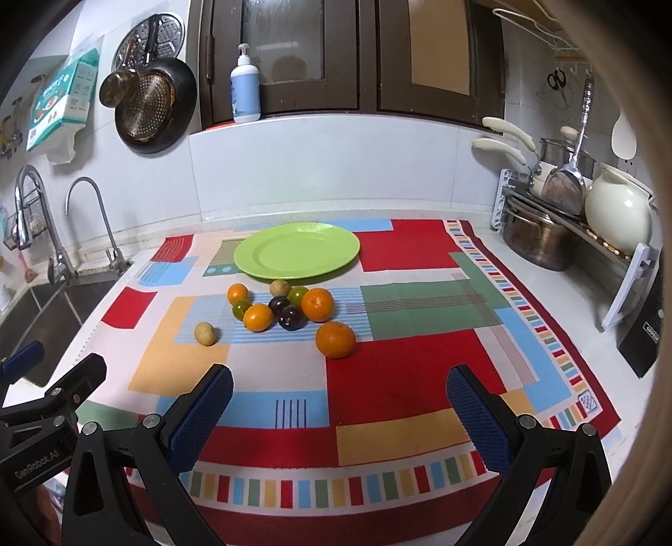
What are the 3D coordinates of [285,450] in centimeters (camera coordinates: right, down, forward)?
(-4.5, 13.5, 18.2)

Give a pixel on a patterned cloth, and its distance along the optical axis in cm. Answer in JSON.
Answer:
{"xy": [403, 378], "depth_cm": 24.4}

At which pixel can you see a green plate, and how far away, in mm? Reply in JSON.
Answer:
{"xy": [295, 250], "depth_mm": 457}

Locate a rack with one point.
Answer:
[628,288]

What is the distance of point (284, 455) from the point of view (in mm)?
178

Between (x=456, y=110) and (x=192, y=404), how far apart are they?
0.706m

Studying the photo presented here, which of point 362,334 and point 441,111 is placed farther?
point 441,111

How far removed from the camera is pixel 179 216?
50.7cm

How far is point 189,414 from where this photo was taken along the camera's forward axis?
0.220 ft

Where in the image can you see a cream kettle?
(618, 209)

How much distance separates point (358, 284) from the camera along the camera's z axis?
1.240 feet

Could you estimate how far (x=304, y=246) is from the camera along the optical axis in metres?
0.470

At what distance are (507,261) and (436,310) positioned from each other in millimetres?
258

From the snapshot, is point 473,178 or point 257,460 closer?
point 257,460

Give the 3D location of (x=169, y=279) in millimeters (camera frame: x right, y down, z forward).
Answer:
(-310, -17, 397)

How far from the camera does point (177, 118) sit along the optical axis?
1.154ft

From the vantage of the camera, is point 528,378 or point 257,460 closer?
point 257,460

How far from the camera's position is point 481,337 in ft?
0.932

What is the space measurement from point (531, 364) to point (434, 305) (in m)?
0.156

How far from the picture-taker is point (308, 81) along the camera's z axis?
1.393ft

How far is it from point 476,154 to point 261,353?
59.6 cm
